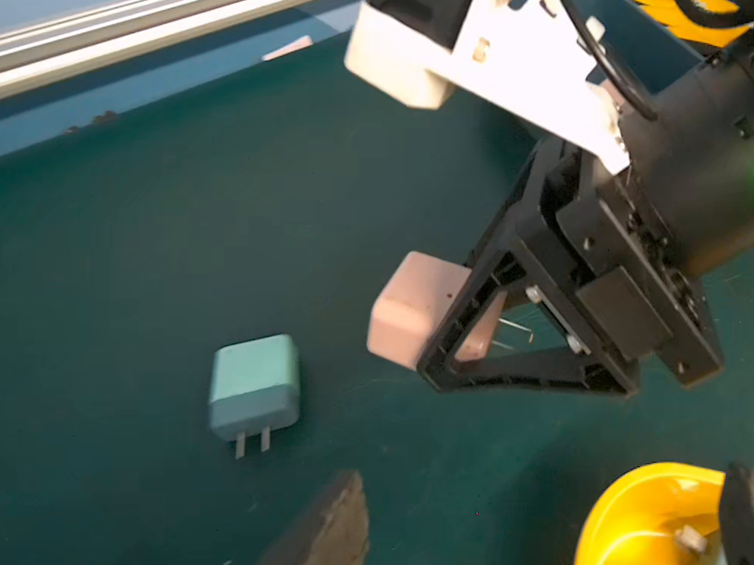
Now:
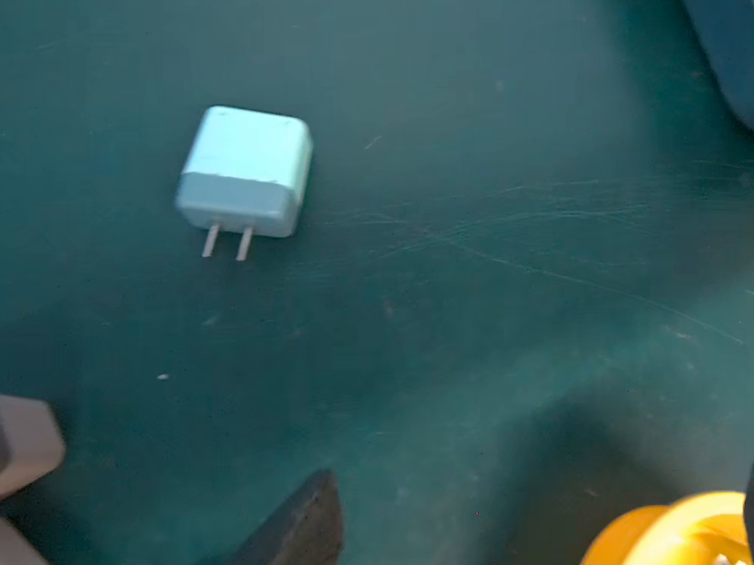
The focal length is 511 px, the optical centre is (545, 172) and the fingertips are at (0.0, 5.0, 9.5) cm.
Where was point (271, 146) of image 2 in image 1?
[268, 360]
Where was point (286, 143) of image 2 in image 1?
[278, 353]
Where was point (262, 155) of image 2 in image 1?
[263, 368]
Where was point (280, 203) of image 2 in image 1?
[285, 397]
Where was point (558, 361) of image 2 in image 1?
[520, 437]
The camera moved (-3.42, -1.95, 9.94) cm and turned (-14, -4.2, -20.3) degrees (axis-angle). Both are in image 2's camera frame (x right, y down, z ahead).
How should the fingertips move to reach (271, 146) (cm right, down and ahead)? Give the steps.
Match in image 1: (268, 360)
Lens distortion: small, but non-square pixels can throw off triangulation
Depth by eye ≈ 20.9 cm
Right of the camera = (x − centre x) × depth / focal length = (271 − 545) × 20.9 / 511 = -11.2 cm
Down from the camera = (y − centre y) × depth / focal length = (146 − 172) × 20.9 / 511 = -1.1 cm
From the fingertips = (right, down, depth) − fingertips = (-11.2, -1.1, 20.9) − (0.0, 5.0, 9.5) = (-11.2, -6.1, 11.4) cm
Between the fingers? no
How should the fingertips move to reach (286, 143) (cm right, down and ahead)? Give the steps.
Match in image 1: (278, 353)
Lens distortion: small, but non-square pixels can throw off triangulation
Depth by eye ≈ 21.1 cm
Right of the camera = (x − centre x) × depth / focal length = (286 − 545) × 21.1 / 511 = -10.7 cm
Down from the camera = (y − centre y) × depth / focal length = (143 − 172) × 21.1 / 511 = -1.2 cm
From the fingertips = (right, down, depth) − fingertips = (-10.7, -1.2, 21.1) − (0.0, 5.0, 9.5) = (-10.7, -6.2, 11.6) cm
Between the fingers? no
